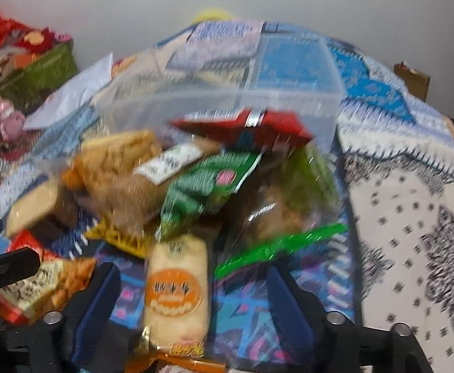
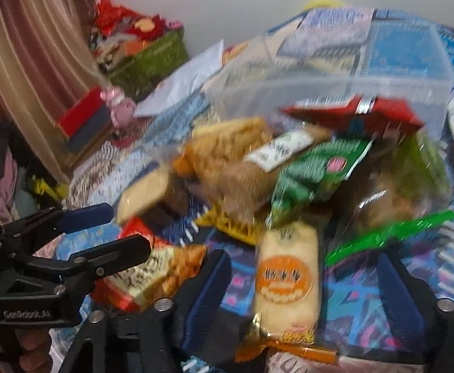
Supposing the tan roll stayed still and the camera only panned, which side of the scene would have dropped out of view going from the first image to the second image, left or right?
right
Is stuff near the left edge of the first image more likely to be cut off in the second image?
no
